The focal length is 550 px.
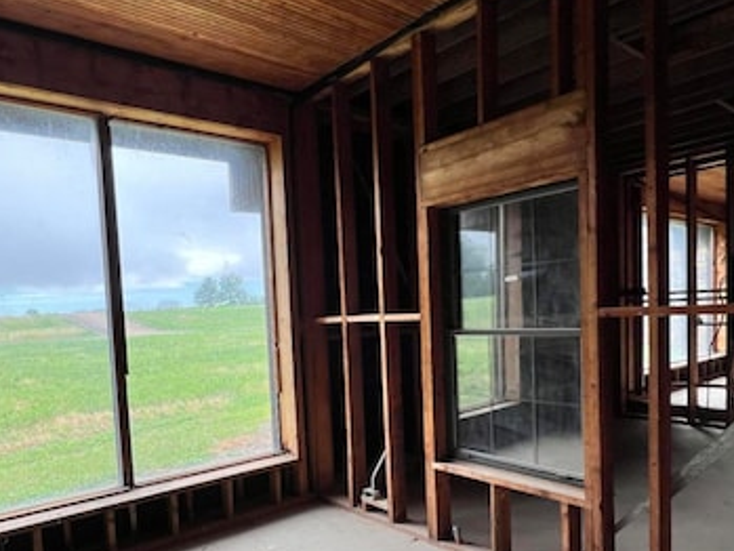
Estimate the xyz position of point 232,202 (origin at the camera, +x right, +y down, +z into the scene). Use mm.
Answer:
(-1107, -561, 4493)

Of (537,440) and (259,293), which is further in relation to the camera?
(259,293)

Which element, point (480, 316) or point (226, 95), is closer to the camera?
point (480, 316)

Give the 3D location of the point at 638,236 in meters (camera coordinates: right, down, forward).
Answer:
(3.91, -0.49, 8.55)

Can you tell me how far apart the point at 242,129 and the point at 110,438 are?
100 inches

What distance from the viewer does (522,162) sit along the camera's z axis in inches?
123

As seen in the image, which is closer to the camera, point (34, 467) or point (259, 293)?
point (34, 467)

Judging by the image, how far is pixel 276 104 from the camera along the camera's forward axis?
463cm

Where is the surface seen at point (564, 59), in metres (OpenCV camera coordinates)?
(0.97, -1.05, 3.02)

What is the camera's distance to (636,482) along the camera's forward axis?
4.79 metres

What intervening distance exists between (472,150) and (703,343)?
368 inches

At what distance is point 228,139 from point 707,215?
9.31 metres

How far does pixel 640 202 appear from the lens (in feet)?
28.1

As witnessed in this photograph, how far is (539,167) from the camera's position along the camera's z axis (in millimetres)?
3052

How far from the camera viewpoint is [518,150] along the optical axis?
314 centimetres

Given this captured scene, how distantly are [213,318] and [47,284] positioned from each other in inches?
48.6

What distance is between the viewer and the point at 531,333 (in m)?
3.25

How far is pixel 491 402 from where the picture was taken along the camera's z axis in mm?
3501

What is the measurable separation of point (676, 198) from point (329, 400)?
7.34m

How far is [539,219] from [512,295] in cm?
45

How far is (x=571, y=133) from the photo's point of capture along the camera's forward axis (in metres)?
2.93
